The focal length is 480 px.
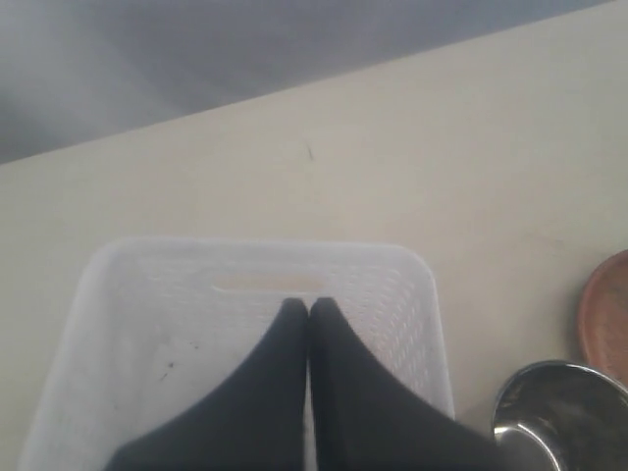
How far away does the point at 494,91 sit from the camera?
41.2 centimetres

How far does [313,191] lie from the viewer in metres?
0.34

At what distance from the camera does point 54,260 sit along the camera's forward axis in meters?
0.31

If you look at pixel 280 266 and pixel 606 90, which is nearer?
pixel 280 266

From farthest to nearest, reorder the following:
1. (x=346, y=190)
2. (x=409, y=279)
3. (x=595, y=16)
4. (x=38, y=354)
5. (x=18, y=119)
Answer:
(x=595, y=16), (x=18, y=119), (x=346, y=190), (x=38, y=354), (x=409, y=279)

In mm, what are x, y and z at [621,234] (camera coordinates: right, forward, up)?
(209, 330, -13)

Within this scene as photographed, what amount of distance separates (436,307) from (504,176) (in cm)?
19.5

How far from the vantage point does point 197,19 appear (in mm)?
371

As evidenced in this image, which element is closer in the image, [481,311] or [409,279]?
[409,279]

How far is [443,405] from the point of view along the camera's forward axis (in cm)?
18.2

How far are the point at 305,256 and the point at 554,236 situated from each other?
199mm

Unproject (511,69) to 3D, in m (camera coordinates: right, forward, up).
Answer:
(0.176, 0.430, 0.128)

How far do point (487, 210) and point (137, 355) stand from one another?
241 millimetres

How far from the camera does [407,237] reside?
12.69 inches

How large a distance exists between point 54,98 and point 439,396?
14.92 inches

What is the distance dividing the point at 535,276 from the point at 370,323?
0.405ft

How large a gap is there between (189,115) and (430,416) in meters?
0.35

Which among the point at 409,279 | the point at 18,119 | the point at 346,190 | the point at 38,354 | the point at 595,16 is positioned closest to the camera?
the point at 409,279

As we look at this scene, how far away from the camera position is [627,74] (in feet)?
1.41

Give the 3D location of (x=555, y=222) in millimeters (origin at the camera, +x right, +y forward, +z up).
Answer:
(167, 334, -6)

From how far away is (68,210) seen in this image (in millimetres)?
329

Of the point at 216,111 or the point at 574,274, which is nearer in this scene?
the point at 574,274

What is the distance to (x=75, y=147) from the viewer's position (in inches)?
14.23
